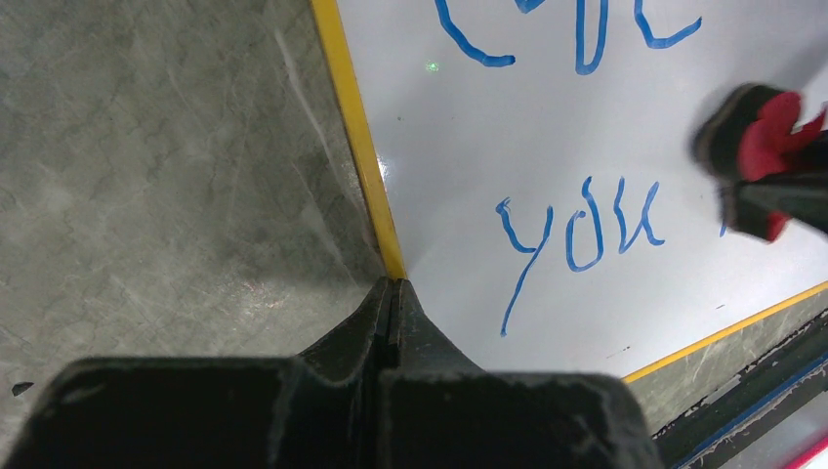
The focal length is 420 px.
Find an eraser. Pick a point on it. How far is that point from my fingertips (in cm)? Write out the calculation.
Where the fingertips would meet: pixel (395, 286), depth ≈ 14.9 cm
Eraser: pixel (765, 142), depth ≈ 14.9 cm
Ahead = object depth − fingertip depth = 14.9 − 14.9 = 0.0 cm
Right of the fingertips ≈ 13.3 cm
Down from the fingertips ≈ -5.1 cm
Straight-line distance = √(ahead² + right² + down²) = √(0.0² + 13.3² + (-5.1)²) = 14.2 cm
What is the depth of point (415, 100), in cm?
12.5
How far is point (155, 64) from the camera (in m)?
0.102
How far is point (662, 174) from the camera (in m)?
0.172
